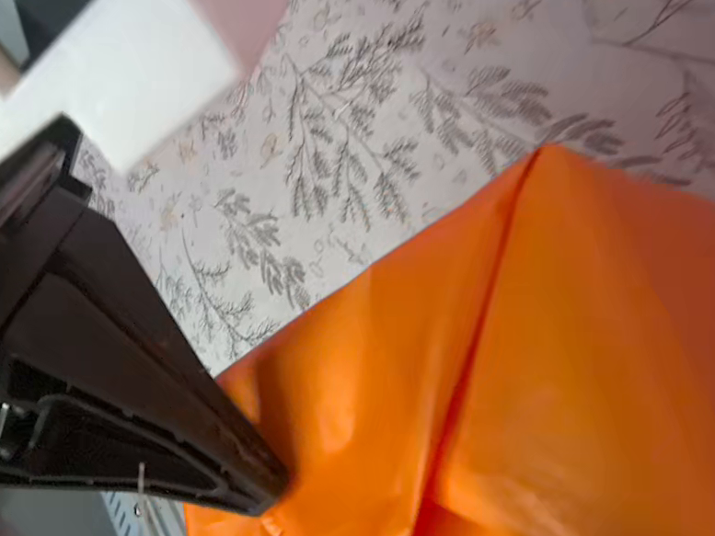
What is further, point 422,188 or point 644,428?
point 422,188

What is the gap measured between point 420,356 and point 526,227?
0.03 m

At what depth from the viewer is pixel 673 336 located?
4.52 inches

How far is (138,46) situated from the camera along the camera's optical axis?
0.259ft

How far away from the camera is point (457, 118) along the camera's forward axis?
11.46 inches

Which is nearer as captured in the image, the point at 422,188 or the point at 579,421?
the point at 579,421

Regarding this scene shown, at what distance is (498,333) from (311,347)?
4.5 centimetres

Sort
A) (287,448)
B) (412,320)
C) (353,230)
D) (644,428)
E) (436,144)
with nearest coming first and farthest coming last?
(644,428)
(412,320)
(287,448)
(436,144)
(353,230)

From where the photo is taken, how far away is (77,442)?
14.3 centimetres

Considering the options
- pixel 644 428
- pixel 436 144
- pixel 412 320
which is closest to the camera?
pixel 644 428

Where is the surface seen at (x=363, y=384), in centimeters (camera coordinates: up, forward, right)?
(-2.3, 13.9, 0.0)

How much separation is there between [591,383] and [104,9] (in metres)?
0.09

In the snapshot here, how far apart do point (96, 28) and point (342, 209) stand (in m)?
0.26

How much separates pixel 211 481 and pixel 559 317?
8.3 centimetres

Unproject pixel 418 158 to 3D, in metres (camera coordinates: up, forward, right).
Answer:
(0.045, 0.303, 0.023)

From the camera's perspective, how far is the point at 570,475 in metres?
0.11

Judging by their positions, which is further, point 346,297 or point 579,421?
point 346,297

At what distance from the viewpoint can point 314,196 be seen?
344 millimetres

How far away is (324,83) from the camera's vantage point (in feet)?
1.13

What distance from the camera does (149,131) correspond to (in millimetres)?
85

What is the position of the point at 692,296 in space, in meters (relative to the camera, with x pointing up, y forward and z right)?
(-0.005, 0.124, 0.050)

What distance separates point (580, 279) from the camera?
0.12m

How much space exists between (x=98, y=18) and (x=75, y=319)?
0.211 feet
